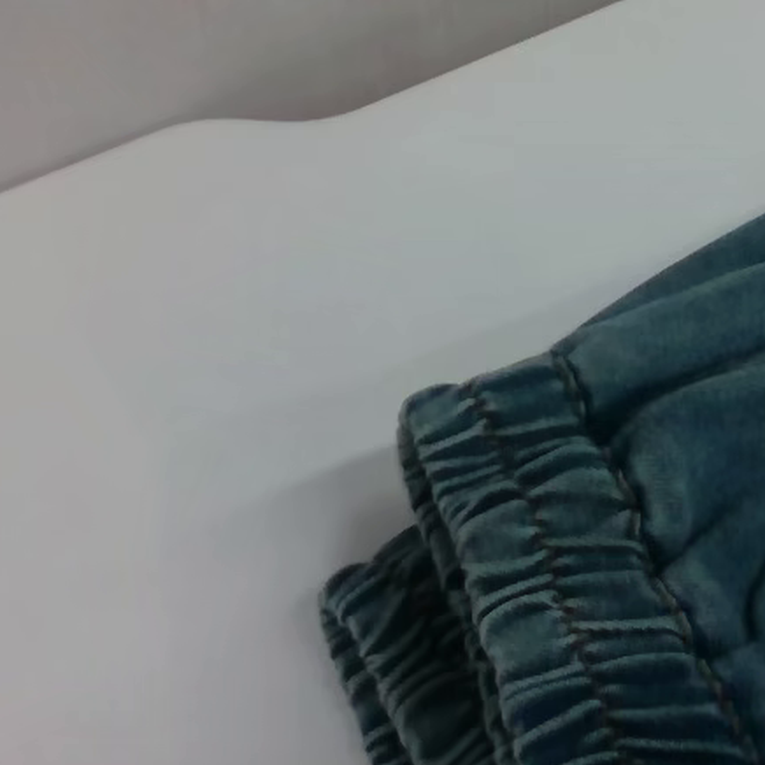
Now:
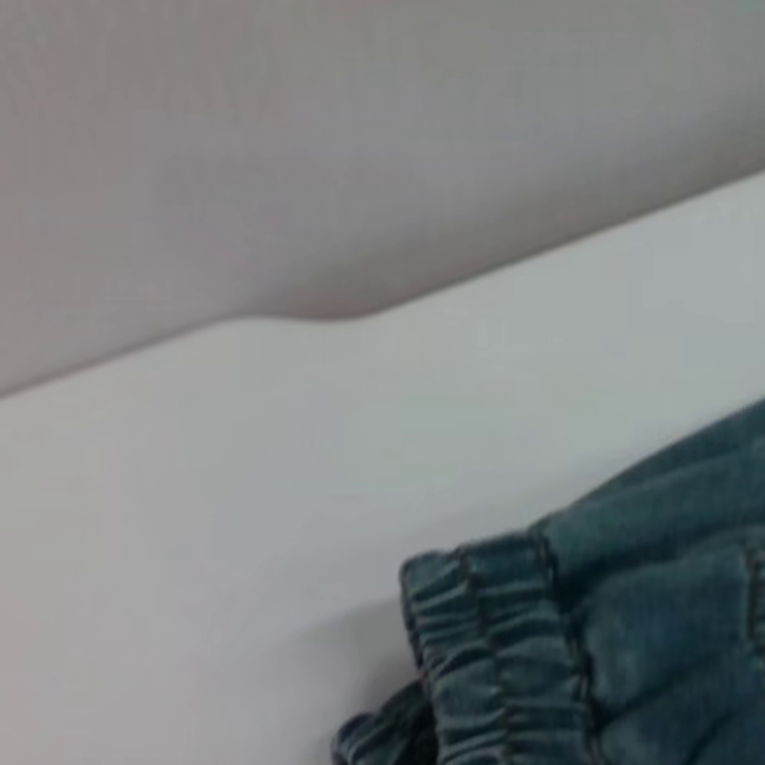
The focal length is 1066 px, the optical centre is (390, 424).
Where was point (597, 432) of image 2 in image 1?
[613, 239]
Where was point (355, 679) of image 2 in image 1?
[342, 527]
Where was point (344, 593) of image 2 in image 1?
[327, 432]
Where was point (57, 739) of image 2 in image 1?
[5, 603]
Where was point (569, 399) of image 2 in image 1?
[579, 202]
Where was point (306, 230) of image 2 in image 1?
[265, 11]
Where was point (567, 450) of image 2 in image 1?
[579, 260]
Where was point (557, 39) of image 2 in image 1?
out of view
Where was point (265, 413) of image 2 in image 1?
[227, 230]
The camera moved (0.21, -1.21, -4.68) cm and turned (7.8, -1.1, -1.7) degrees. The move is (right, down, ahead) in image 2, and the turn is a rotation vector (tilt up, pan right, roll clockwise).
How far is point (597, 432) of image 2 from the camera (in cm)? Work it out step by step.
Same point in image 1: (613, 239)
Lens distortion: small
Without the rotation = (613, 239) rotated by (-7.8, 1.1, 1.7) degrees = (634, 392)
Parallax in y = 392 - 432 = -40 px
Pixels from centre = 392 - 424 = -32 px
Depth = (focal length * move down - pixels from centre * move ahead) / parallax = (1066 * (-1.21) - (-32) * (-4.68)) / (-40) = (-1289.86 - 149.76) / (-40) = -1439.62 / (-40) = 36.0 cm
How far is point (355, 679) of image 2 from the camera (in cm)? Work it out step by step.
Same point in image 1: (342, 527)
Lens distortion: small
Without the rotation = (342, 527) rotated by (-7.8, 1.1, 1.7) degrees = (356, 675)
Parallax in y = 675 - 679 = -4 px, too small to triangulate
Depth ~ 32.6 cm
